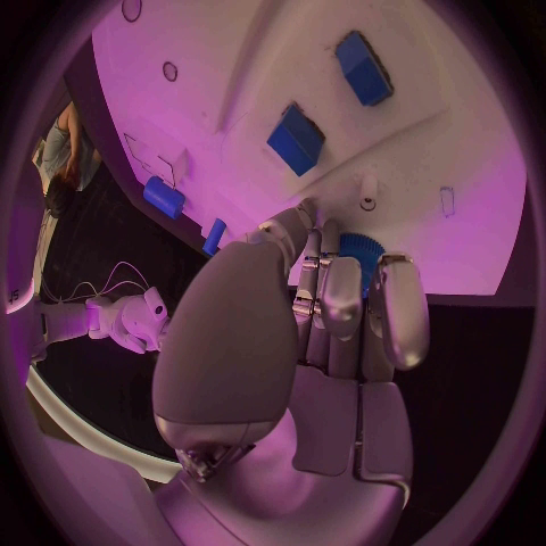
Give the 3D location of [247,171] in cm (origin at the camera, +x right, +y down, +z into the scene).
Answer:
(-2.1, -6.3, 10.9)

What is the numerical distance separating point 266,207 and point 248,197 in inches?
0.79

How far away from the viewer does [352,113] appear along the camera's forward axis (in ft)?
0.152

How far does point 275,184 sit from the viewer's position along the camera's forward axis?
106mm

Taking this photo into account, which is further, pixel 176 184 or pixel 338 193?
pixel 176 184

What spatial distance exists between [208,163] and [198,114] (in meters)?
0.050

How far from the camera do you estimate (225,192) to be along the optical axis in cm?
15.2

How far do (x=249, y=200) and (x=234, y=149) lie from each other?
52 millimetres

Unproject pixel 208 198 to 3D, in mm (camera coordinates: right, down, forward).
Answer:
(-83, -75, 175)

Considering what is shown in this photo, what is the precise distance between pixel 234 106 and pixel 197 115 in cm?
2.8

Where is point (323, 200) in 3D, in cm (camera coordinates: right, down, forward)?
(3.6, -4.3, 10.5)

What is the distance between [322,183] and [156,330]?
352 millimetres

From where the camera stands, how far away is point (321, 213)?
0.118 meters

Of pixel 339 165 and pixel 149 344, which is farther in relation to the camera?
pixel 149 344

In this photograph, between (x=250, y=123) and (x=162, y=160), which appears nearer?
(x=250, y=123)

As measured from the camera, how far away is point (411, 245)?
0.090 m

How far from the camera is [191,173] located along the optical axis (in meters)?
0.145

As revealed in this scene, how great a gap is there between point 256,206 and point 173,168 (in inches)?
3.43

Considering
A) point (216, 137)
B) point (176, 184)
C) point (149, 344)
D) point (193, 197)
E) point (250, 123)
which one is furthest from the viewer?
point (149, 344)

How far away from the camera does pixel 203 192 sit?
0.560ft

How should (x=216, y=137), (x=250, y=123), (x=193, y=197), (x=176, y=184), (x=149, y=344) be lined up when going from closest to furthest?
(x=250, y=123), (x=216, y=137), (x=176, y=184), (x=193, y=197), (x=149, y=344)

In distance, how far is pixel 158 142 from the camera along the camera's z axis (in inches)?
3.86

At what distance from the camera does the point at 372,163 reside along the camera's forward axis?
65 mm
